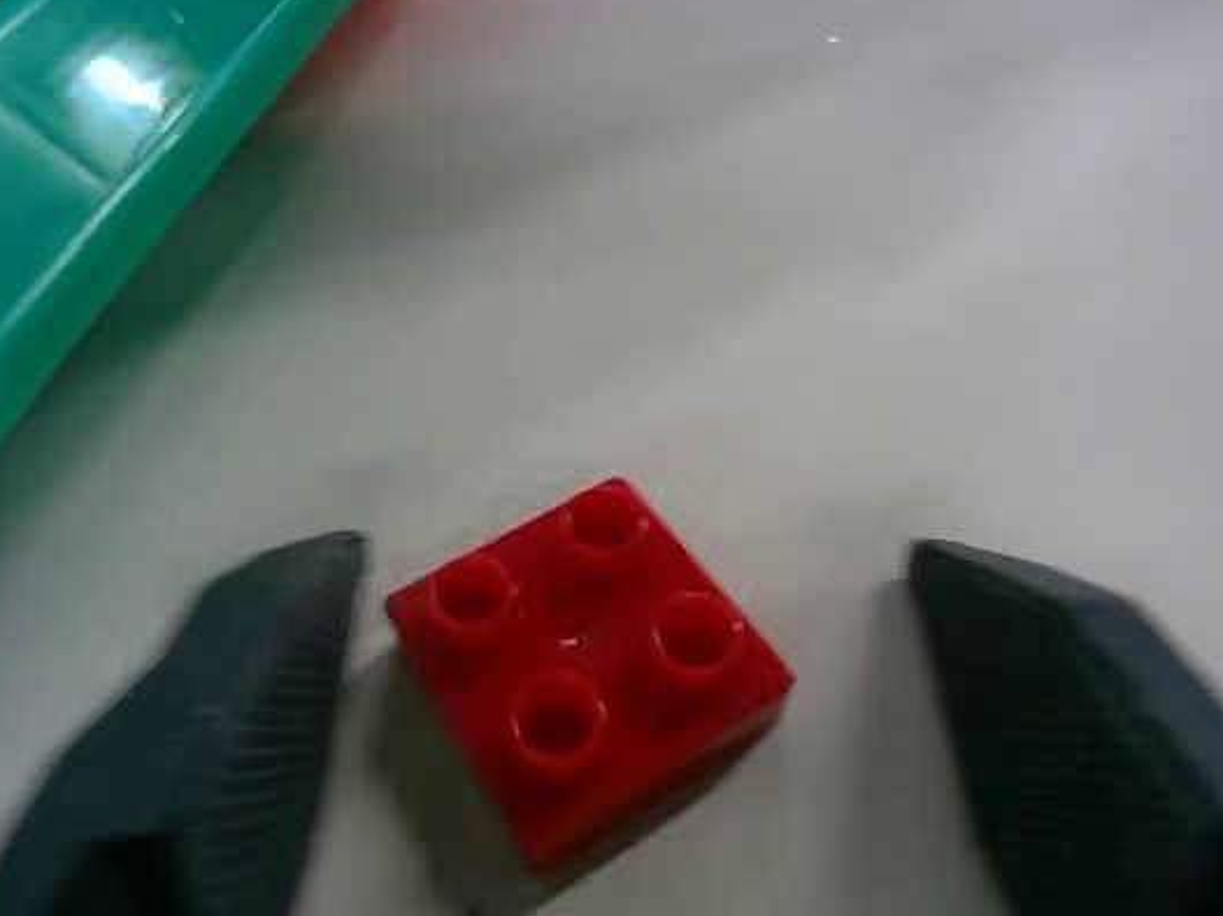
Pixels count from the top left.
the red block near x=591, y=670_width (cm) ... 3
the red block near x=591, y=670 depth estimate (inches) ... 3
